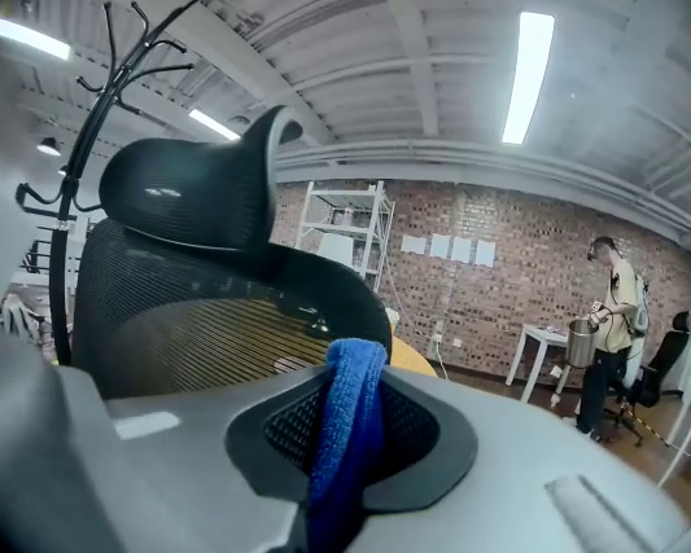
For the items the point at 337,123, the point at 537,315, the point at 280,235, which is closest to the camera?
the point at 537,315

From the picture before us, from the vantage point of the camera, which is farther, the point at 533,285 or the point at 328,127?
the point at 328,127

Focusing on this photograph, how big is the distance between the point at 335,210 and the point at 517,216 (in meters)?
2.621

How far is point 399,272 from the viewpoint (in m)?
2.551

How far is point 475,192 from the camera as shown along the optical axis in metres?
2.134

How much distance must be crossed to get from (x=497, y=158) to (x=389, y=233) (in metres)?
1.663

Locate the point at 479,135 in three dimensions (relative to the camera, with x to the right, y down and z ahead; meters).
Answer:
(1.689, -1.800, 1.850)

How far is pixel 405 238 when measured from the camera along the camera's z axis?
8.298 feet

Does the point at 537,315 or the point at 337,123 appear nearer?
the point at 537,315

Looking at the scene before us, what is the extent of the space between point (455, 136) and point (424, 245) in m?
1.564

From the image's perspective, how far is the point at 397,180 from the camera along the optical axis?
2613 mm

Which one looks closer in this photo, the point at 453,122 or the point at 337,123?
the point at 453,122

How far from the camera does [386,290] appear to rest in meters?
2.622

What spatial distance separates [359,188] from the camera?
291.2 centimetres

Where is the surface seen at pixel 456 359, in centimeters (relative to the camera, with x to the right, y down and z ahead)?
(138.8, 105.9, 216.9)

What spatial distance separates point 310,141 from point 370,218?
1452 millimetres

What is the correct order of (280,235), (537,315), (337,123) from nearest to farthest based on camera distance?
1. (537,315)
2. (337,123)
3. (280,235)

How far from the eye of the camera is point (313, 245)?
3146mm

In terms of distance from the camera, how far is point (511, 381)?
1.799m

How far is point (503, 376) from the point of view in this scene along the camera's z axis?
6.178 ft

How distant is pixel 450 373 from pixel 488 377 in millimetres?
494

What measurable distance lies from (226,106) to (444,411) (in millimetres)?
3872

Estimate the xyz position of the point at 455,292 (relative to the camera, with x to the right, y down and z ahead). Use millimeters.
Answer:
(1362, 202, 2232)
